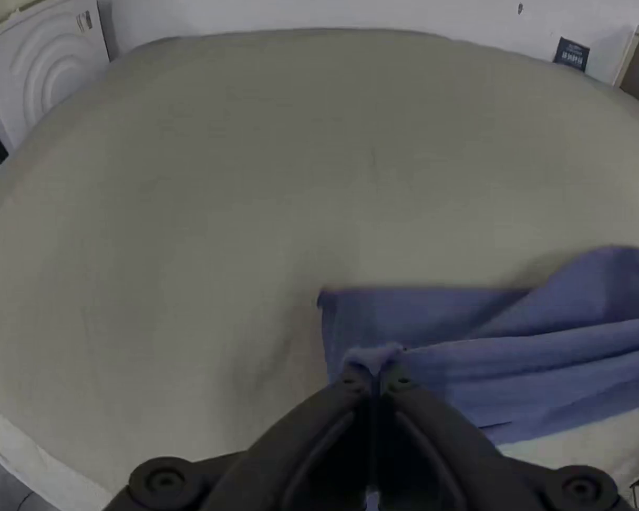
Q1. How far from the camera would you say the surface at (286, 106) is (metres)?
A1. 0.404

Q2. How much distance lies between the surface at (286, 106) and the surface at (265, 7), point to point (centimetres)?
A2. 77.0

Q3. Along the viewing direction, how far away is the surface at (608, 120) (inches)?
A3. 16.8

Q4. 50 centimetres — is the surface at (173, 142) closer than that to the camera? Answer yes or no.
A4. yes

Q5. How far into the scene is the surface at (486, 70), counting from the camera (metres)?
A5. 0.551

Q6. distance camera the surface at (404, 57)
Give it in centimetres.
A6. 57.0

